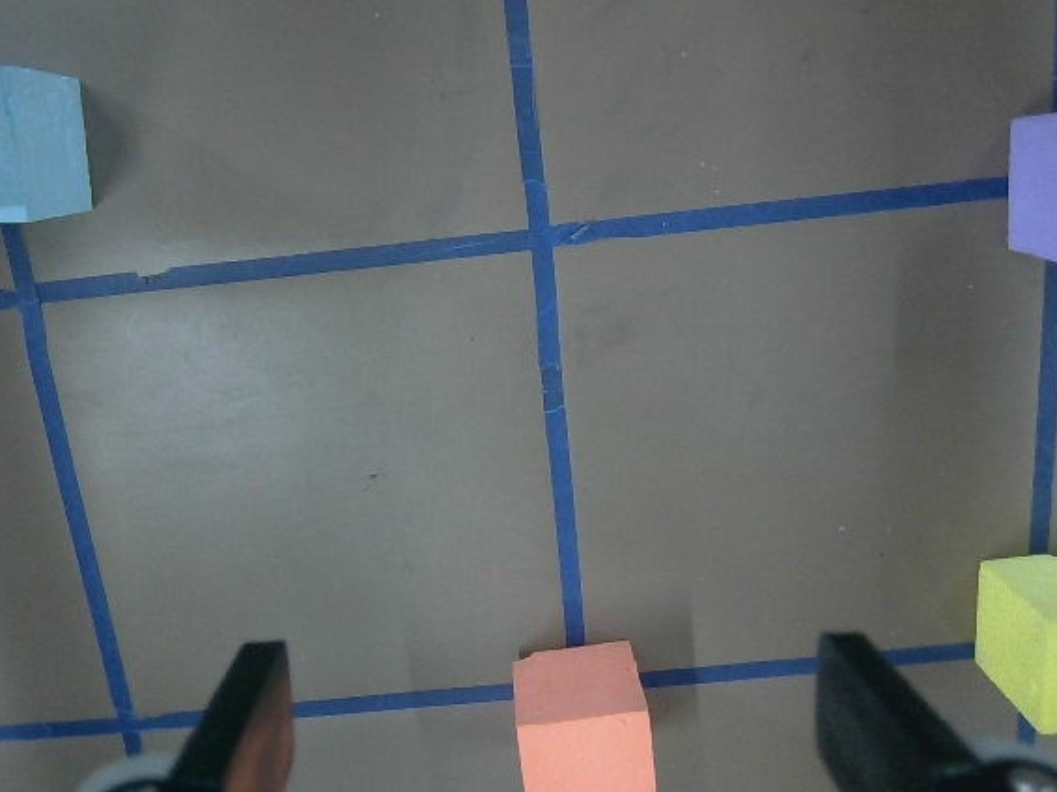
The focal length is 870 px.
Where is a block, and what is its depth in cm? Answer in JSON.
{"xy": [577, 697], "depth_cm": 40.9}
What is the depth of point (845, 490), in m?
0.429
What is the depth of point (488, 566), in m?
0.443
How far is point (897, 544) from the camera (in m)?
0.436
